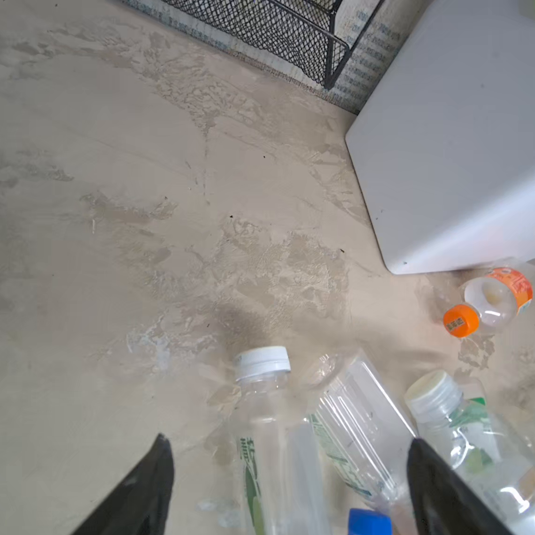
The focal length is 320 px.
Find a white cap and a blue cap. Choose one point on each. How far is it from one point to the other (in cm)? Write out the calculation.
White cap: at (259, 360), depth ≈ 21.6 cm
Blue cap: at (368, 523), depth ≈ 21.9 cm
Difference across the image ≈ 13.1 cm
Depth difference = 21.9 - 21.6 = 0.3 cm
Distance = √(difference across the image² + depth difference²) = √(13.1² + 0.3²) = 13.1 cm
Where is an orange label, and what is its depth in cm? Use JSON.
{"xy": [509, 276], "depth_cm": 36.6}
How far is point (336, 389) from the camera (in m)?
0.221
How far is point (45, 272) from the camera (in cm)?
23.0
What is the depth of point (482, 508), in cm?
6.6
